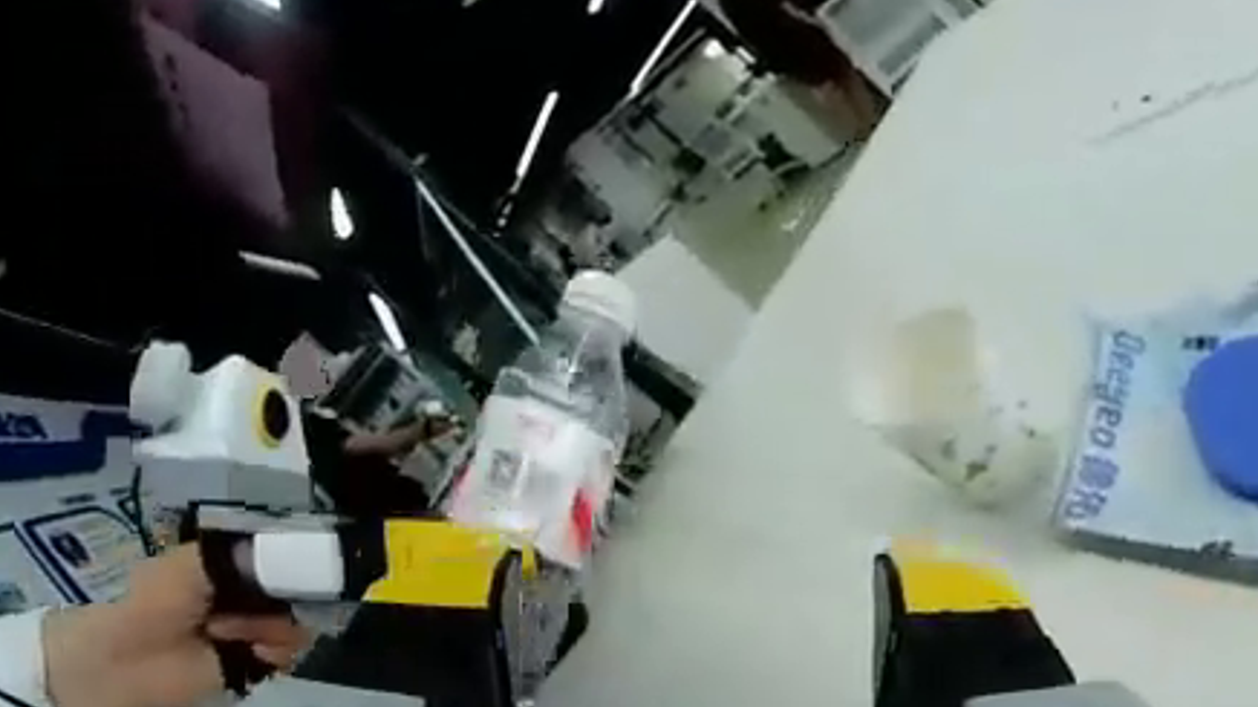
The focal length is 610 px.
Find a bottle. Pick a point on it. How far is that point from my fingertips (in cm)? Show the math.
Where the fingertips would meet: pixel (738, 540), depth ~ 12.8 cm
Bottle: pixel (535, 480), depth ~ 19.9 cm
Forward = object depth - fingertip depth = 19.9 - 12.8 = 7.1 cm
Right of the fingertips ~ -6.4 cm
Down from the fingertips ~ 1.0 cm
Straight-line distance = sqrt(forward**2 + right**2 + down**2) = sqrt(7.1**2 + (-6.4)**2 + 1.0**2) = 9.6 cm
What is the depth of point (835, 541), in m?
0.336
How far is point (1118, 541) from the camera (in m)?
0.183
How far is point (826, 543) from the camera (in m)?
0.341
